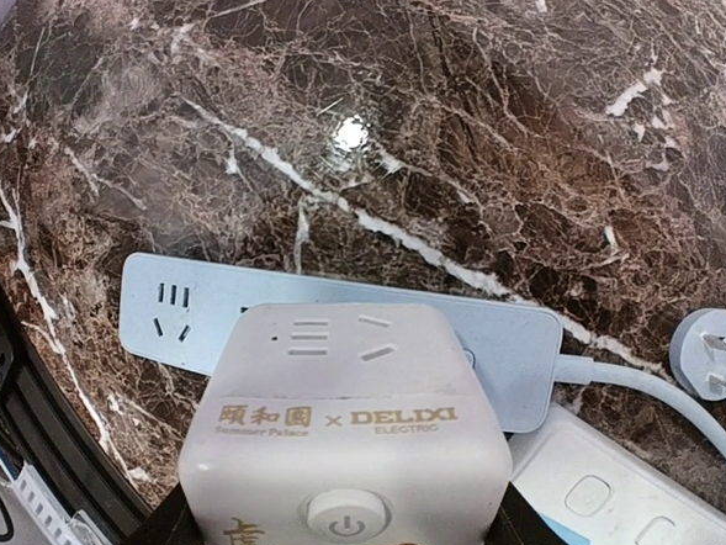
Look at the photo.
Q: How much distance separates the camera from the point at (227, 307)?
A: The estimated depth of the point at (227, 307) from the camera is 15.0 cm.
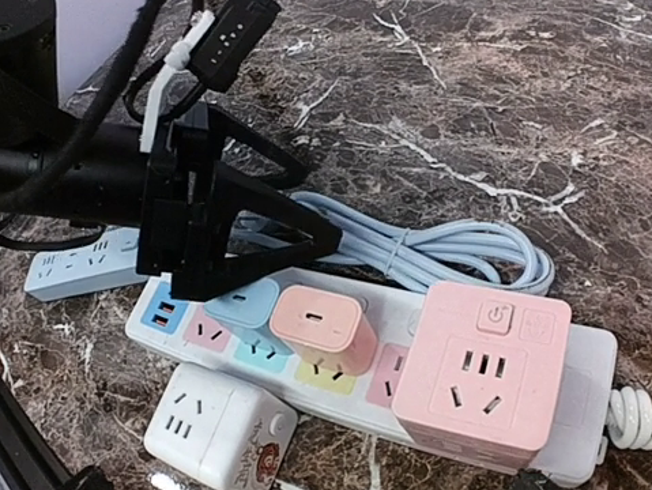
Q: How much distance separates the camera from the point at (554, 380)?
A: The estimated depth of the point at (554, 380) from the camera is 14.7 cm.
